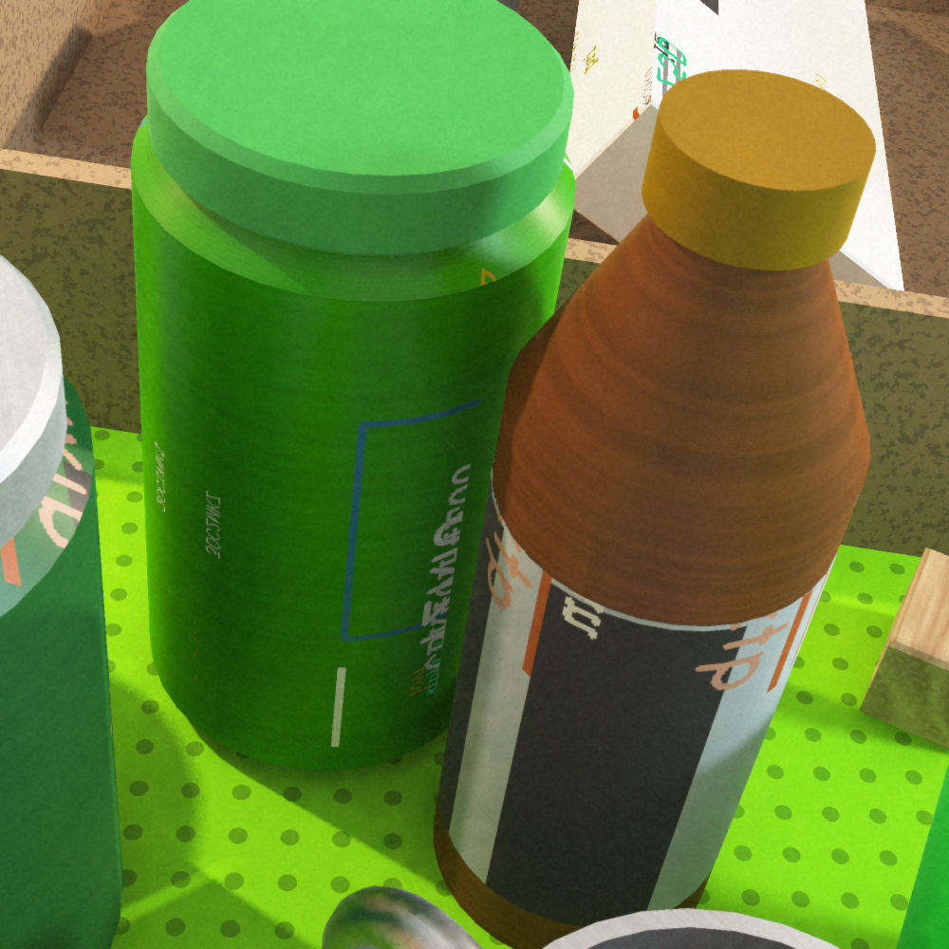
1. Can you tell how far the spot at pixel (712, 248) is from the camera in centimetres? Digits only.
21.9
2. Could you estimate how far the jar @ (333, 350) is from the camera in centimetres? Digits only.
26.1
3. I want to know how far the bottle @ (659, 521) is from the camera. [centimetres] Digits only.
23.7
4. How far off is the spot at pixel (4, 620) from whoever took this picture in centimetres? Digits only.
21.6
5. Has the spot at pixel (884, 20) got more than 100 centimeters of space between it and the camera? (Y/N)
N
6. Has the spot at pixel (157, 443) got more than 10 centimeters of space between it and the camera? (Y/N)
Y
